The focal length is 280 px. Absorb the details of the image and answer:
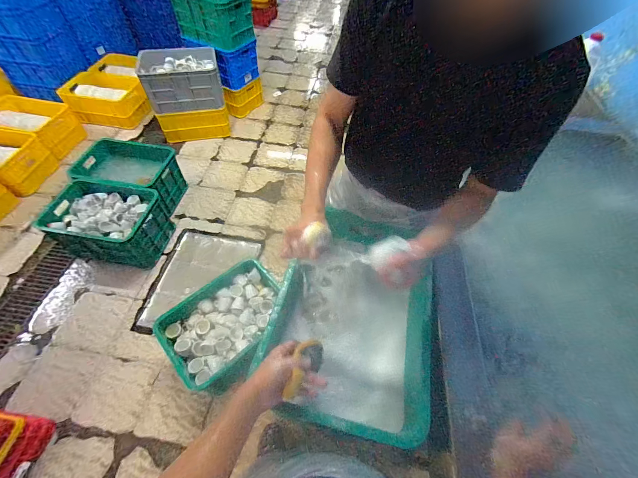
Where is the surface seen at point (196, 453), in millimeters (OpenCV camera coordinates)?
(-172, 301, 395)

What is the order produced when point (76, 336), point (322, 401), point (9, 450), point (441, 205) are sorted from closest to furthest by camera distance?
point (322, 401), point (441, 205), point (9, 450), point (76, 336)

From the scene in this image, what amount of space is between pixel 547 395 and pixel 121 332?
5.822 feet

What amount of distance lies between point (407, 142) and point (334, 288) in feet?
1.465

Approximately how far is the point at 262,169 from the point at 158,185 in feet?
2.571

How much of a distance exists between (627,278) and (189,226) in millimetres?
2095

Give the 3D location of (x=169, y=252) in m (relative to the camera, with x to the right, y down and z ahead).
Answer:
(-0.932, 0.083, 1.753)

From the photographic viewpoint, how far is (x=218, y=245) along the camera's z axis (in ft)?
6.044

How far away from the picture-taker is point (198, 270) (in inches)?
68.73

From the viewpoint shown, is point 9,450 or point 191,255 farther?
point 191,255

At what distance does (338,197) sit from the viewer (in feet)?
2.838

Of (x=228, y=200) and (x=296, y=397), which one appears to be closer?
(x=296, y=397)

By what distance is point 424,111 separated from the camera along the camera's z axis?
680mm

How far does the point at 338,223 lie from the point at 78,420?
1413mm

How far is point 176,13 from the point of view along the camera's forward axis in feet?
6.946

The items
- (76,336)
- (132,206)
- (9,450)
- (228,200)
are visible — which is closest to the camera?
(9,450)

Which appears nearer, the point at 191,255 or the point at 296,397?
the point at 296,397

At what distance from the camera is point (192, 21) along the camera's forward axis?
7.084 ft

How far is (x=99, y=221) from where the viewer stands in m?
1.620

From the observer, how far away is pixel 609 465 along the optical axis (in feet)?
1.971

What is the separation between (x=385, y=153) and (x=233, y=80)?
7.705 ft

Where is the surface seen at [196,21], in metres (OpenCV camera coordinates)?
(-0.945, -1.680, 2.165)

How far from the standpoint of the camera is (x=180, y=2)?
206.9cm
